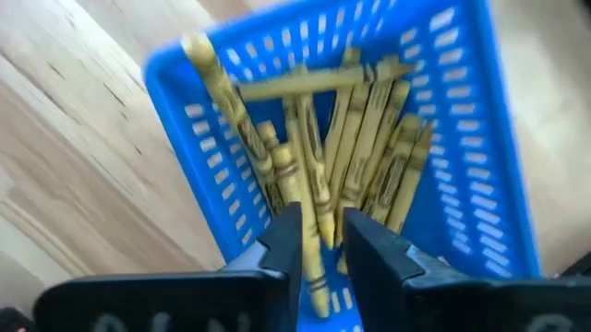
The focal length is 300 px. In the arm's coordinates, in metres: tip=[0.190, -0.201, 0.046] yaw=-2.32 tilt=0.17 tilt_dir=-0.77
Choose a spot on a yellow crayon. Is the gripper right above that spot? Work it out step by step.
Yellow crayon: pixel (309, 217)
Spot straight below the gripper: (326, 201)
Offset right in the picture ~ -0.007 m
Offset up in the picture ~ -0.007 m
Picture right, in the arm's axes = (cos(yaw), sin(yaw)) = (cos(-2.32), sin(-2.32)) = (-0.681, -0.732)
Picture up, in the arm's axes = (-sin(yaw), cos(yaw)) = (0.732, -0.681)
Move = offset right * picture right + offset up * picture up = -0.007 * (-0.681, -0.732) + (-0.007) * (0.732, -0.681) = (0.000, 0.010) m
Goal = tip + move = (0.190, -0.201) + (0.000, 0.010) = (0.190, -0.191) m
Length of the move = sqrt(0.000**2 + 0.010**2) = 0.010 m
Lined up (within 0.02 m)? 0.010 < 0.02, so yes
